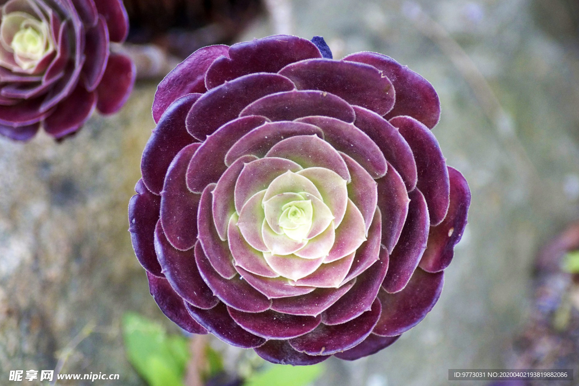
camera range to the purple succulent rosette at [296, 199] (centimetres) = 25.4
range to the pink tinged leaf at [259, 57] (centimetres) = 24.1
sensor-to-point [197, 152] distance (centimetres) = 23.8
